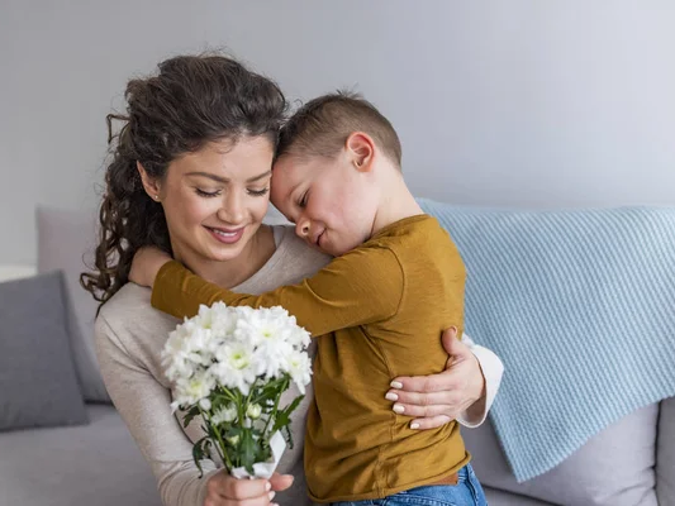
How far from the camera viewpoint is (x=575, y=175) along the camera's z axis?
2.28 metres

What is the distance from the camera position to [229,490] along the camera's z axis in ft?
3.87

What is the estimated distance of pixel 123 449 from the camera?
2.32 metres

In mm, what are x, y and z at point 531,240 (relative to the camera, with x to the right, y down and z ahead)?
(433, -27, 1931)

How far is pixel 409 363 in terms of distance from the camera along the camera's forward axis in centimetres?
145

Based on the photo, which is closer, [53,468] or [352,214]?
[352,214]

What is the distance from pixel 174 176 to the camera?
144 centimetres

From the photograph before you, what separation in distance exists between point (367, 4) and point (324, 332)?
1442 millimetres

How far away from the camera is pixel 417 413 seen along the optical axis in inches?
55.6

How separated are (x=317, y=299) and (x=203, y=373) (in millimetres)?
346

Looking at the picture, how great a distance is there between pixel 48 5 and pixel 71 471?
74.1 inches

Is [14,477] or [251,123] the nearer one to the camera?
[251,123]

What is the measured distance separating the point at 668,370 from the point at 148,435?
41.4 inches

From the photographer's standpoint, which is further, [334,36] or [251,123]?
[334,36]

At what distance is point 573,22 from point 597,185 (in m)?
0.43

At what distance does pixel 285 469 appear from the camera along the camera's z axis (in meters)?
1.61

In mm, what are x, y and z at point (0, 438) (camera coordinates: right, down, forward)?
(-957, 527, 2439)

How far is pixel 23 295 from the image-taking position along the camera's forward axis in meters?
2.53

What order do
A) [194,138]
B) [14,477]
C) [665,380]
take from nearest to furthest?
[194,138] < [665,380] < [14,477]

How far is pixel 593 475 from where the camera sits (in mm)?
1851

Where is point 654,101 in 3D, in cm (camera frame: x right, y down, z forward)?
(79, -38, 217)

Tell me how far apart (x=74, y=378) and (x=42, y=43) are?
1.45 metres

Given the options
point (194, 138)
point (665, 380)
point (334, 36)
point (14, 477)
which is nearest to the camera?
point (194, 138)
